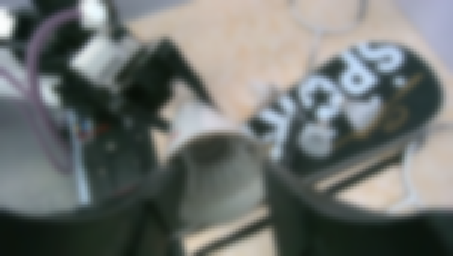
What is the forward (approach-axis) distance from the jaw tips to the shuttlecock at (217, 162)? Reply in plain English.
Close to 0.022 m.
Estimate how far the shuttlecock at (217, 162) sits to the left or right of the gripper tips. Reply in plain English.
Probably 0.004 m left.
